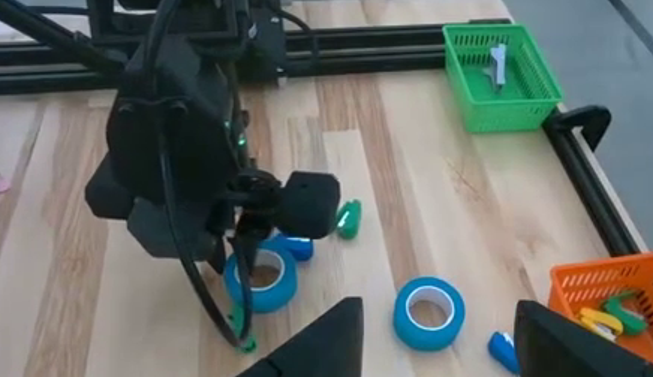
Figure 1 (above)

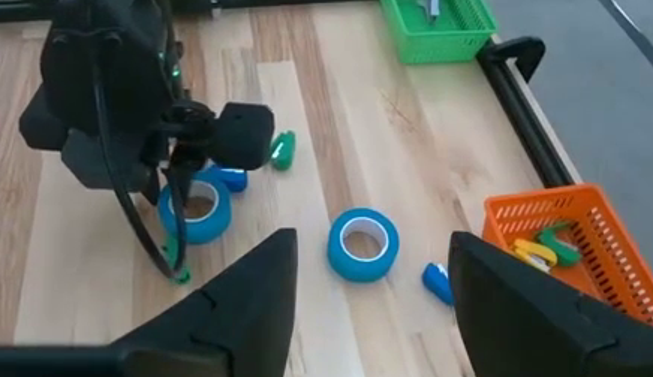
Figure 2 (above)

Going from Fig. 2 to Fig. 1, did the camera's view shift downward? no
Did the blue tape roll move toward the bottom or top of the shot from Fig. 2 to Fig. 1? bottom
